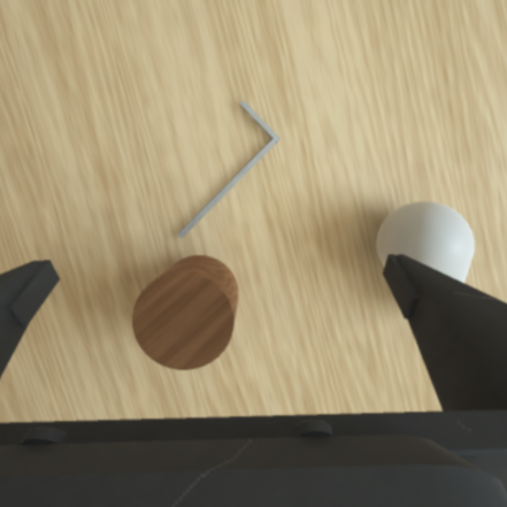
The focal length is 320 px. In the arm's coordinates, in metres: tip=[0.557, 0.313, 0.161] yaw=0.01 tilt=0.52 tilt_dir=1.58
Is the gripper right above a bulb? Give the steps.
Bulb: at (428, 237)
Spot straight below the gripper: (235, 238)
Gap right in the image: about 0.077 m
Gap up in the image: about 0.003 m
Image right, in the arm's axes = (cos(yaw), sin(yaw)) = (cos(0.01), sin(0.01)) = (1.000, 0.010)
Image up, in the arm's axes = (-sin(yaw), cos(yaw)) = (-0.010, 1.000)
Move = gap right * image right + gap up * image up = 0.077 * (1.000, 0.010) + 0.003 * (-0.010, 1.000) = (0.077, 0.004) m
Goal = tip + move = (0.557, 0.313) + (0.077, 0.004) = (0.634, 0.317) m
Length of the move = sqrt(0.077^2 + 0.004^2) = 0.077 m
Lined up (within 0.02 m)? 0.077 >= 0.02, so no
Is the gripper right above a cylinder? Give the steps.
Cylinder: at (187, 313)
Spot straight below the gripper: (235, 238)
Gap right in the image: about -0.016 m
Gap up in the image: about -0.024 m
Image right, in the arm's axes = (cos(yaw), sin(yaw)) = (cos(0.01), sin(0.01)) = (1.000, 0.010)
Image up, in the arm's axes = (-sin(yaw), cos(yaw)) = (-0.010, 1.000)
Move = gap right * image right + gap up * image up = -0.016 * (1.000, 0.010) + (-0.024) * (-0.010, 1.000) = (-0.016, -0.024) m
Goal = tip + move = (0.557, 0.313) + (-0.016, -0.024) = (0.541, 0.289) m
Length of the move = sqrt((-0.016)^2 + (-0.024)^2) = 0.029 m
Lined up (within 0.02 m)? 0.029 >= 0.02, so no
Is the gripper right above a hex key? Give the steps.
Hex key: at (240, 171)
Spot straight below the gripper: (235, 238)
Gap right in the image: about 0.003 m
Gap up in the image: about 0.032 m
Image right, in the arm's axes = (cos(yaw), sin(yaw)) = (cos(0.01), sin(0.01)) = (1.000, 0.010)
Image up, in the arm's axes = (-sin(yaw), cos(yaw)) = (-0.010, 1.000)
Move = gap right * image right + gap up * image up = 0.003 * (1.000, 0.010) + 0.032 * (-0.010, 1.000) = (0.003, 0.032) m
Goal = tip + move = (0.557, 0.313) + (0.003, 0.032) = (0.560, 0.345) m
Length of the move = sqrt(0.003^2 + 0.032^2) = 0.032 m
Lined up (within 0.02 m)? 0.032 >= 0.02, so no
